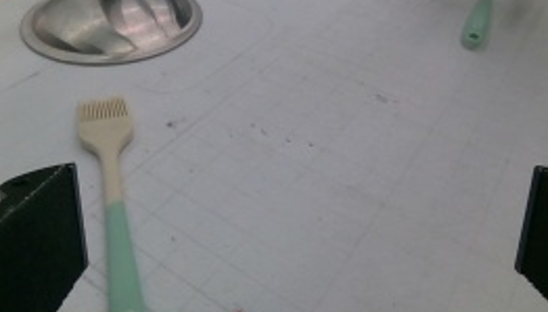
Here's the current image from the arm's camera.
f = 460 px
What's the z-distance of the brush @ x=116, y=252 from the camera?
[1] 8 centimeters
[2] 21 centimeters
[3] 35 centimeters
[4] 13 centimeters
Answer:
2
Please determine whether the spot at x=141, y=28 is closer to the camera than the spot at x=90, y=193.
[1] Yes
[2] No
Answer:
2
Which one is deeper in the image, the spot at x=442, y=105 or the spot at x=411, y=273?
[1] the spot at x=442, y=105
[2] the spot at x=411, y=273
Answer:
1
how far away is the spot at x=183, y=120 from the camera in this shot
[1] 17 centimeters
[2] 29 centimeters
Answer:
2
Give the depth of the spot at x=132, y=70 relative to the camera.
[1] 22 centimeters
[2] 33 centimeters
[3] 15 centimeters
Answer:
2
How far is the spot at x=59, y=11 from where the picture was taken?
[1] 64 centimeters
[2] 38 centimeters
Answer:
2
